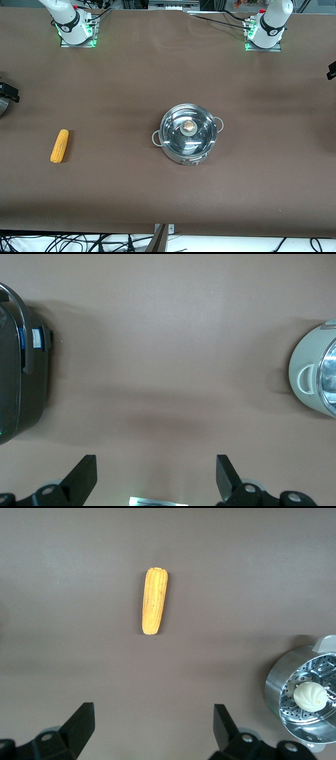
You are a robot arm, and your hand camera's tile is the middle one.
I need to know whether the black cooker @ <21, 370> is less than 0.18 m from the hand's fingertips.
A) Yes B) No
B) No
